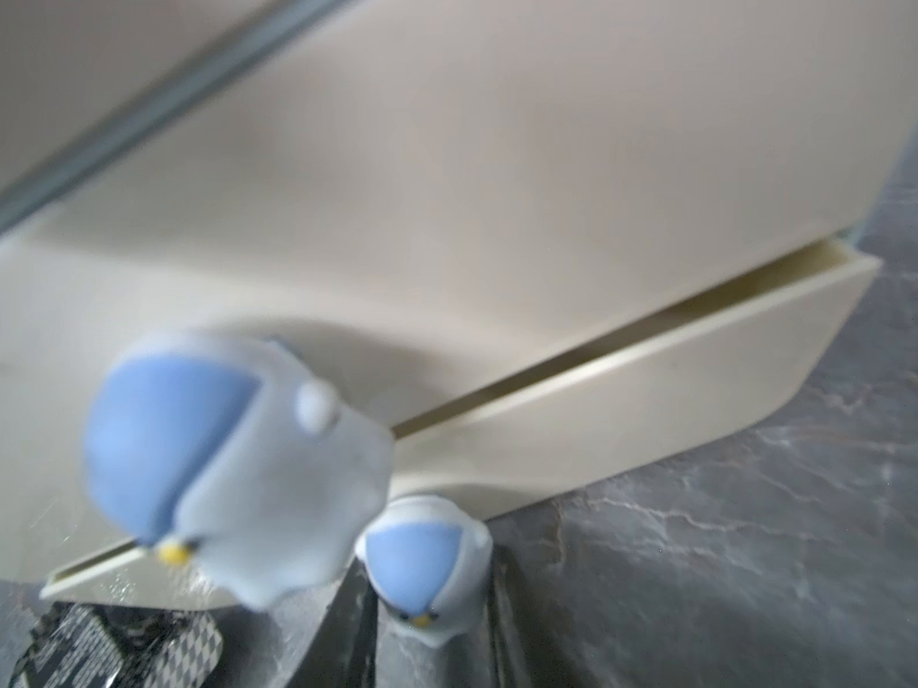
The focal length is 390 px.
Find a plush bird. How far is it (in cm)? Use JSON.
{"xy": [426, 547], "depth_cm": 7.8}
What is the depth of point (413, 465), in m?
0.082
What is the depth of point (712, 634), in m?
0.082
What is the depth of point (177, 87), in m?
0.036
